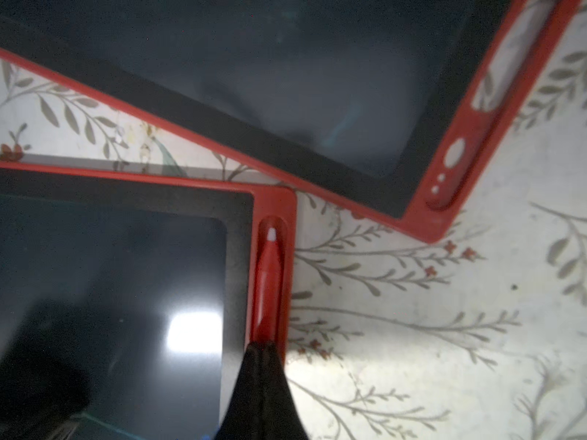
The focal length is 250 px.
- Distance of the tablet seen at 75,267 from the lens? Tell me briefly.
- The camera is 0.089m from the tablet seen at 75,267.
- From the viewpoint of this shot, is pixel 6,283 under 0.07m away? (yes/no)
- no
- Is pixel 543,220 out past 0.2m from the camera? (yes/no)
- no
- Estimate the distance from the camera to pixel 424,277. Tell me briefly.
- Looks like 0.095m.
- Between pixel 292,165 and pixel 362,365, what's the distance? Tell me briefly.
- It's about 0.078m.
- Give the depth of pixel 292,165 relative to the camera. Tell me briefly.
- Close to 0.083m.
- depth from camera for pixel 362,365
Tell me briefly.
- I'd estimate 0.102m.
